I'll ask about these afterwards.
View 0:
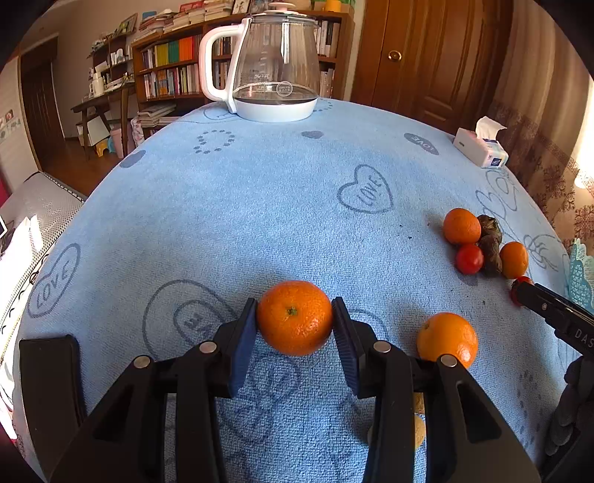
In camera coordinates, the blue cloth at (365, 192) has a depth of 21.4 centimetres.
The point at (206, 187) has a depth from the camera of 19.5 centimetres.
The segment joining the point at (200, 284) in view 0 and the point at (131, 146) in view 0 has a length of 226.9 centimetres.
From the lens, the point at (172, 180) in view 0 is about 19.6 centimetres away.
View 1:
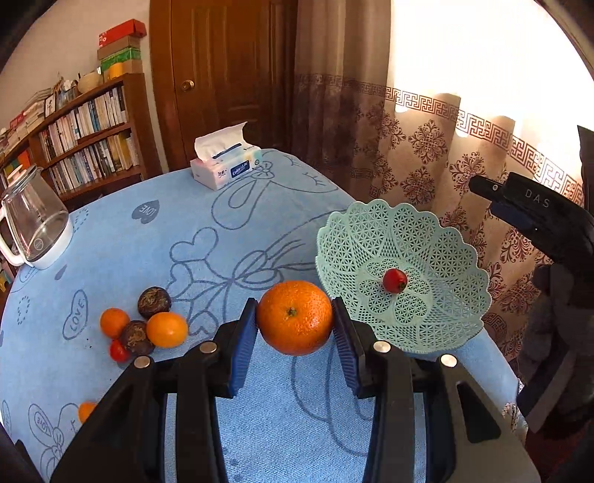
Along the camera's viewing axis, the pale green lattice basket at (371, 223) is 30.4 centimetres out.
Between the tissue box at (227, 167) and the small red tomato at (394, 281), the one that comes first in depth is the small red tomato.
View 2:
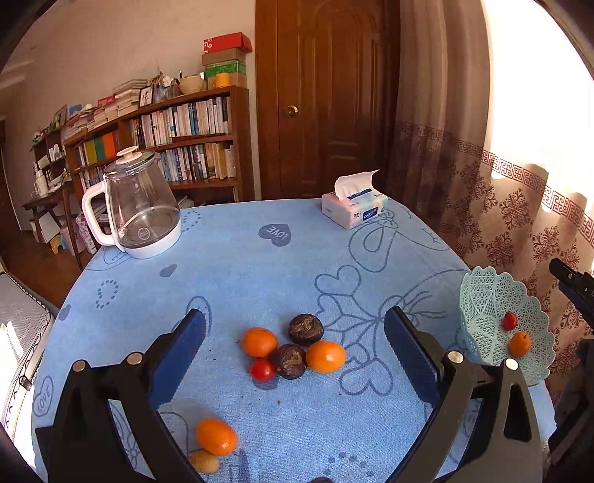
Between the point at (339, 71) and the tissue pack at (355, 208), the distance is 108.0 centimetres.
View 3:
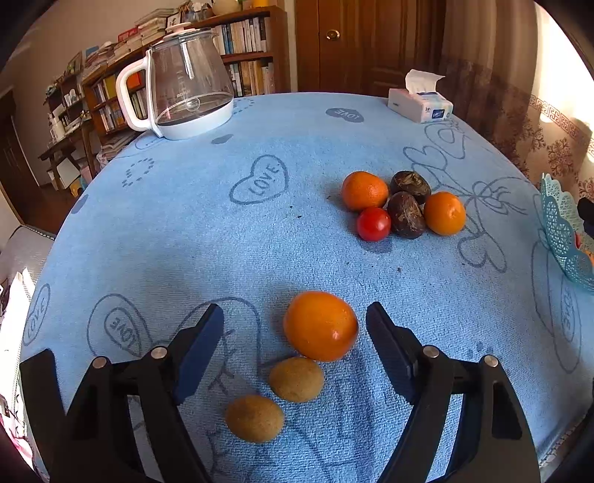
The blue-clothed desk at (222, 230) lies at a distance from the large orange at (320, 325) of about 12.0 centimetres.
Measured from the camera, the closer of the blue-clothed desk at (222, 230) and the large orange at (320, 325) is the large orange.
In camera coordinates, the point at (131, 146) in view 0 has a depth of 158.7 centimetres.
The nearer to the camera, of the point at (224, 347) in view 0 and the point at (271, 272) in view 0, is the point at (224, 347) in view 0.
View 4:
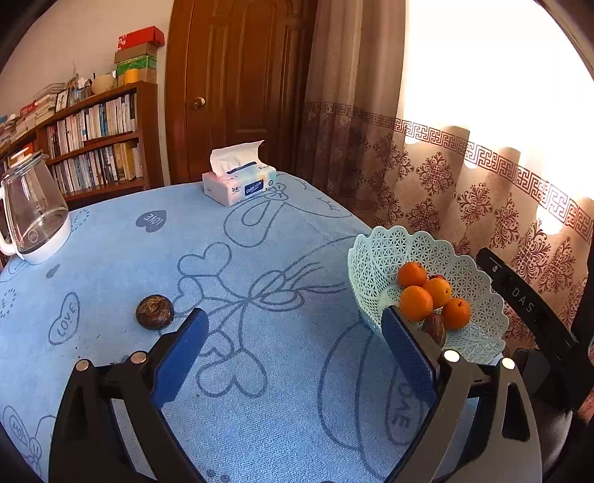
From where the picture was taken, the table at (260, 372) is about 17.8 centimetres away.
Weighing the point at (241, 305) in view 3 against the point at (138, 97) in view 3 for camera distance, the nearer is the point at (241, 305) in view 3.
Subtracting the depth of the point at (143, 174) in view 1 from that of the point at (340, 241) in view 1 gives -72.6 centimetres.
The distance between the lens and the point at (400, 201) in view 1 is 73.1 centimetres.
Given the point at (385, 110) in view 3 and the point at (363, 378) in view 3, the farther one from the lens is the point at (385, 110) in view 3.
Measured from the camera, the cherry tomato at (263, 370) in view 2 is 21.4 centimetres away.
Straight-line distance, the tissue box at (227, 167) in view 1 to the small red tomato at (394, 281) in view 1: 34.9 centimetres.
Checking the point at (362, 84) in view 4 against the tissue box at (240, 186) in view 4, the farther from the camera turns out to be the point at (362, 84) in view 4.
